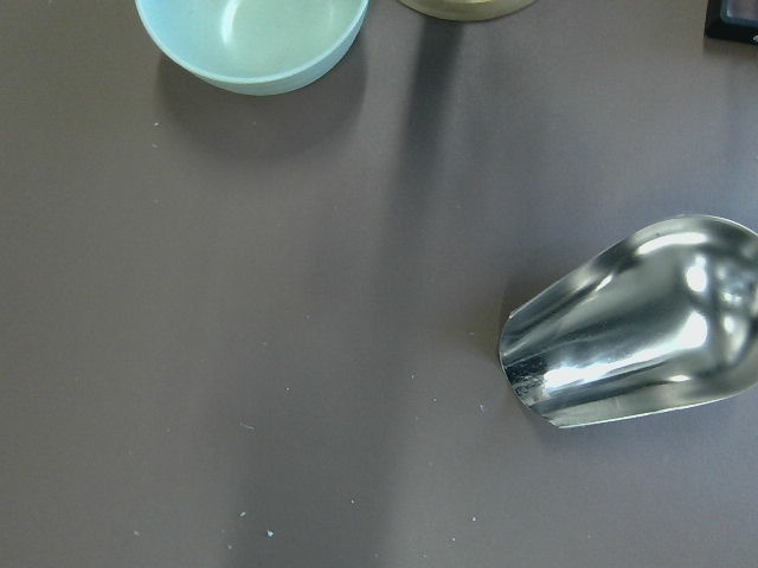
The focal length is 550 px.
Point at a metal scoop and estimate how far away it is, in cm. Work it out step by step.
Location: (640, 321)
Endpoints: (618, 243), (650, 414)
Size in pixels = √((650 − 618)² + (414 − 243)²) = 174 px
Real size ≈ 9.3 cm
Distance from the camera = focal length × real size ÷ size in pixels = 550 × 9.3 ÷ 174 = 29.4 cm
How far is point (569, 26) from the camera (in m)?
0.342
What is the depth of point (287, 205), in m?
0.339
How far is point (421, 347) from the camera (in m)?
0.325
